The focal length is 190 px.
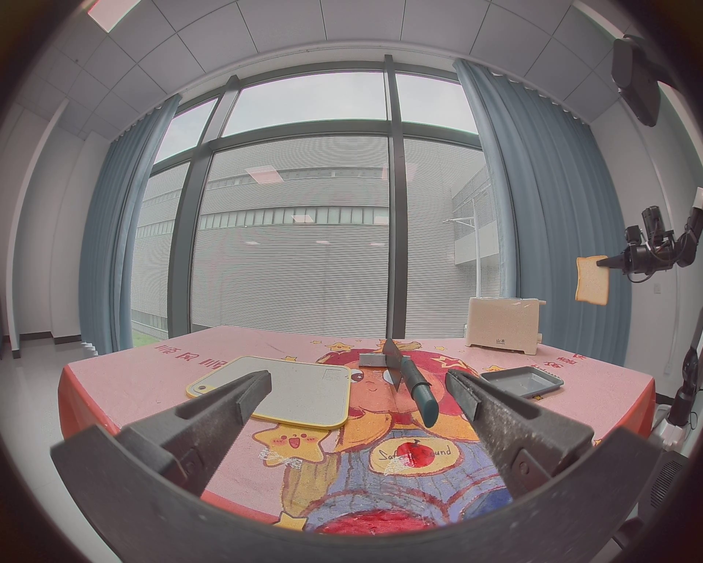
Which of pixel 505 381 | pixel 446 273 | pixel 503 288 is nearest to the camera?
pixel 505 381

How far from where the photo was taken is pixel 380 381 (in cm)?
33.9

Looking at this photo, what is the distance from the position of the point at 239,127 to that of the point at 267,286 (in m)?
1.390

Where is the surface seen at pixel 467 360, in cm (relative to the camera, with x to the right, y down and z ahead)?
(29.5, 20.7, 42.1)

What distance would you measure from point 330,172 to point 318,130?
346mm

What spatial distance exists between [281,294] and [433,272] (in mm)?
889

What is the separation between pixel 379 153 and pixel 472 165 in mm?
641

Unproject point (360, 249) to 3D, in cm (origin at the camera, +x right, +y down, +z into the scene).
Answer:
(4.7, -17.1, 109.3)

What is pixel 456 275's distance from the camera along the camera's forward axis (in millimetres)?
1018

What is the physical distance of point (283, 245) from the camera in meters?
1.117

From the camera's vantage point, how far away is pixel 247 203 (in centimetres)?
114.6

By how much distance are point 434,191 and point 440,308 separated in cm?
69.5

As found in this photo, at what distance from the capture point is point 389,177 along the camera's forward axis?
1.098m

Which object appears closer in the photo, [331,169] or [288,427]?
[288,427]

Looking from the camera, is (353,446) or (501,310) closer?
(353,446)

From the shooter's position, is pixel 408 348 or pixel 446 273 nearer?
pixel 408 348

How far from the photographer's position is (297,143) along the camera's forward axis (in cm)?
114.1

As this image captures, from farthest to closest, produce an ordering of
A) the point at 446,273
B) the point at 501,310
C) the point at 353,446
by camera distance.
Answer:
1. the point at 446,273
2. the point at 501,310
3. the point at 353,446

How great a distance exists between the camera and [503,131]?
0.783 metres

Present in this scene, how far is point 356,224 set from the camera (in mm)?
1099

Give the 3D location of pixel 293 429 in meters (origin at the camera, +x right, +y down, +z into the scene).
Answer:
(-0.072, 0.184, 0.193)

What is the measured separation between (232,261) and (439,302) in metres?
1.310

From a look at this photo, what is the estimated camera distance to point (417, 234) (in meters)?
1.046
